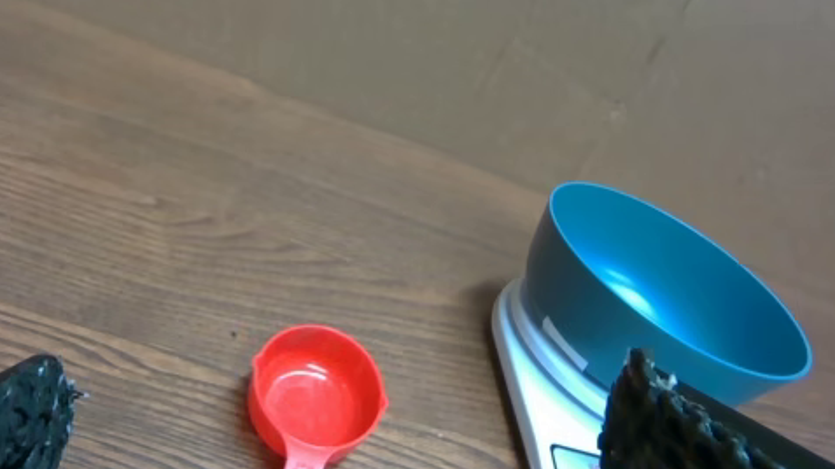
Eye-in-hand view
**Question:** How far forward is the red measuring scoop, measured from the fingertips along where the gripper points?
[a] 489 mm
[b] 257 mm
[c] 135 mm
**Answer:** [c] 135 mm

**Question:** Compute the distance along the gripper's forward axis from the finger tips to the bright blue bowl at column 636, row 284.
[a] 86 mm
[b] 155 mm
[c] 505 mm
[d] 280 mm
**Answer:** [d] 280 mm

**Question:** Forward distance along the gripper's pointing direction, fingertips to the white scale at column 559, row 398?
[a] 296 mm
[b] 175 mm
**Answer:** [b] 175 mm

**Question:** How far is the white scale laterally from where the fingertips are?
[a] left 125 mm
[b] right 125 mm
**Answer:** [b] right 125 mm

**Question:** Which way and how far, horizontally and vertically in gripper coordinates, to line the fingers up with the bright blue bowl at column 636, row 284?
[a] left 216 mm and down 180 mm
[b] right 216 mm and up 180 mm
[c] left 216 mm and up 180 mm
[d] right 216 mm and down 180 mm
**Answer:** [d] right 216 mm and down 180 mm

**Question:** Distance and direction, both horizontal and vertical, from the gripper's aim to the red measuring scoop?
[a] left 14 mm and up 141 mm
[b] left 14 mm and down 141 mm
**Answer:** [b] left 14 mm and down 141 mm

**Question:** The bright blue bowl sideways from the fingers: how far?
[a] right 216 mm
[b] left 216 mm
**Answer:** [a] right 216 mm

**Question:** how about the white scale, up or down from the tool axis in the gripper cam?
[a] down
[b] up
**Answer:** [a] down

